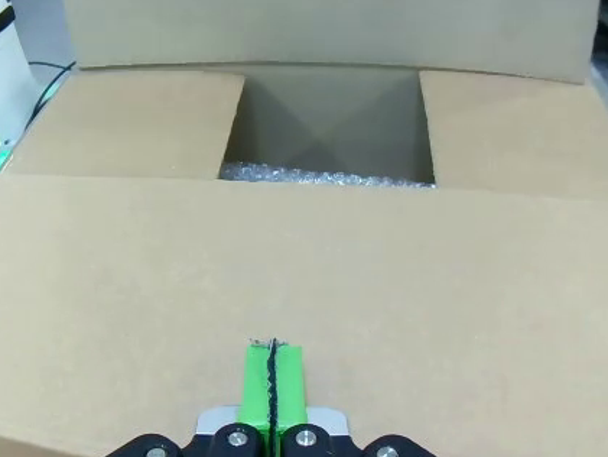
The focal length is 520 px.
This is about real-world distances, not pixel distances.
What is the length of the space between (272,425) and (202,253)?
92 millimetres

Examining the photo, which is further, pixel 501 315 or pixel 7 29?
pixel 7 29

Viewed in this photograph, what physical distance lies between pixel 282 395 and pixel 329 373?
0.044 metres

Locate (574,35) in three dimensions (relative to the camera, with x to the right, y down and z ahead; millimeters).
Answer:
(179, -124, 295)

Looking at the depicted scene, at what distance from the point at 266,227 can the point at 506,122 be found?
0.154 m

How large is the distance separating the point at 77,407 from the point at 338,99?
0.255 meters

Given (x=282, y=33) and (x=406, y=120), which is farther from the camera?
(x=406, y=120)

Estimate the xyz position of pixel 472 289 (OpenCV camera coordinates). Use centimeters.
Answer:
(6.1, 2.2, 18.1)

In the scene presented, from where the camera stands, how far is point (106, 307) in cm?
17.7

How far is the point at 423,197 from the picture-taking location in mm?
211

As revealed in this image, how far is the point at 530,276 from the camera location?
186mm

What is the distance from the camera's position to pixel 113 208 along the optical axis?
0.679 ft

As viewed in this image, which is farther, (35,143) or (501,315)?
(35,143)

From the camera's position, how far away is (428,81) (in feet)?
1.003

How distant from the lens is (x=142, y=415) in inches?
5.98

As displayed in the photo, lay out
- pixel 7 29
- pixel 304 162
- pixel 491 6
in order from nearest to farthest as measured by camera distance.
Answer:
pixel 491 6, pixel 304 162, pixel 7 29

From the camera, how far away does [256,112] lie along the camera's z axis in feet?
1.149

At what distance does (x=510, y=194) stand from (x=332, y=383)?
4.46 inches

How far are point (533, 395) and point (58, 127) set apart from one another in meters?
0.274

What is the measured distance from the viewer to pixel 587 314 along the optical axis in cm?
17.6

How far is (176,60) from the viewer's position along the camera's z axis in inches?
12.85

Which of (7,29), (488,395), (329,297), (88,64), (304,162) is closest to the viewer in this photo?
(488,395)

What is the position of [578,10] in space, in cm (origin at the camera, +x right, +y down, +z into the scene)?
(17.8, -13.6, 28.3)
